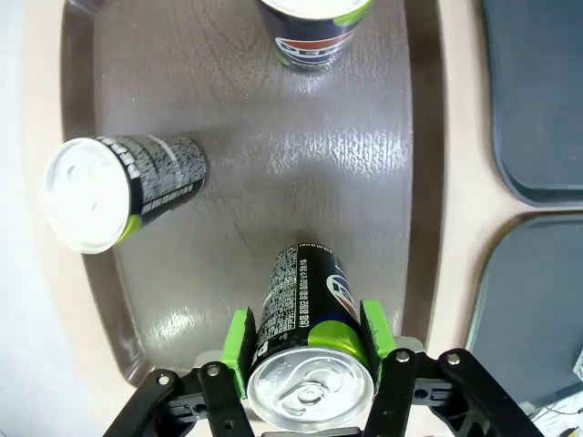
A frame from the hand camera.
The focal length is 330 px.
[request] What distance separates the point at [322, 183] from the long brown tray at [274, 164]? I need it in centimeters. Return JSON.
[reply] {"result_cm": 3.7}
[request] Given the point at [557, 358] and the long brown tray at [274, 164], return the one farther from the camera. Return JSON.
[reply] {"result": "point at [557, 358]"}
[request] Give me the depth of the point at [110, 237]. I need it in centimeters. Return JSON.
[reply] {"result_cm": 13.0}
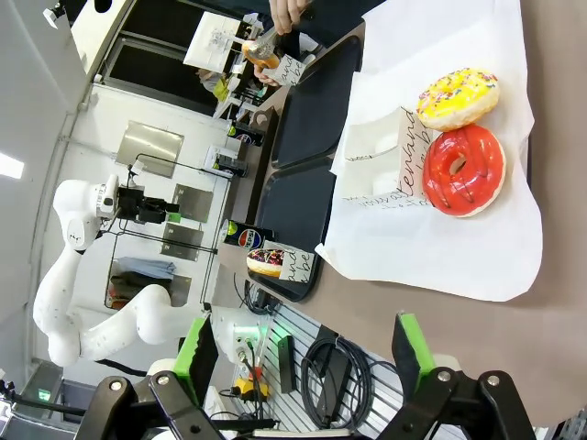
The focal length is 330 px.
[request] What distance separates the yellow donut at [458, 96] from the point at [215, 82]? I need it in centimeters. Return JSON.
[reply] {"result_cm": 306.1}
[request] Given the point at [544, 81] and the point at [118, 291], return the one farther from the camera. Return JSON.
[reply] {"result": "point at [118, 291]"}
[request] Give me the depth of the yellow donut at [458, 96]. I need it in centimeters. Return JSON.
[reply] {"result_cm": 26.3}
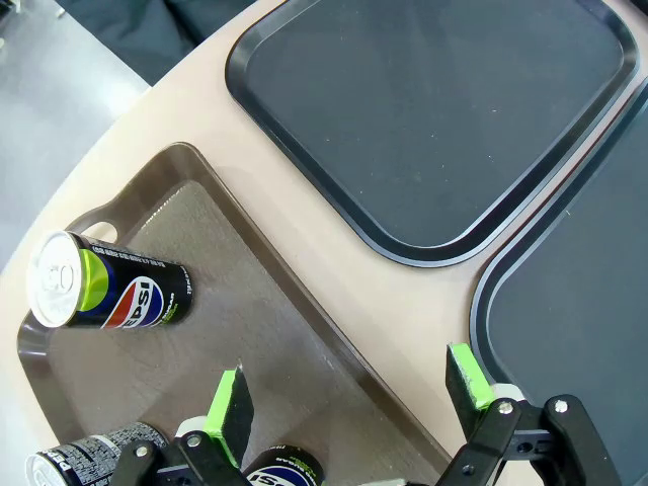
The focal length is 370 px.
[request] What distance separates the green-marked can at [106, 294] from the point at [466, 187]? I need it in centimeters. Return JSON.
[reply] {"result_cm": 23.2}
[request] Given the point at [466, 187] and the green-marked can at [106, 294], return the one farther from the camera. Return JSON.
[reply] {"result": "point at [466, 187]"}
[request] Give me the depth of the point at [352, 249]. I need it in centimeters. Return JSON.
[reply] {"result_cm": 24.8}
